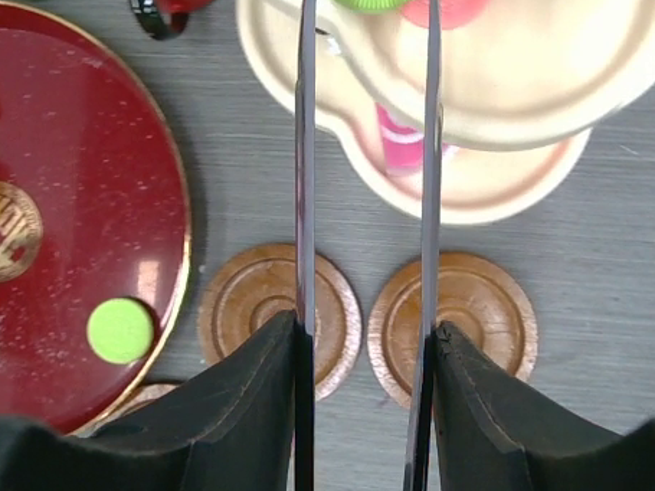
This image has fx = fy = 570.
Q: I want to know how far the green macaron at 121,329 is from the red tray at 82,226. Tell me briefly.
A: About 7.6 cm.
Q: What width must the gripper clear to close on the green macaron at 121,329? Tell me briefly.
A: Best guess: 4.6 cm.
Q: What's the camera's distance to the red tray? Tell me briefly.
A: About 38.1 cm from the camera.
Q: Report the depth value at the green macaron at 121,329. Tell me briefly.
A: 37.3 cm from the camera.
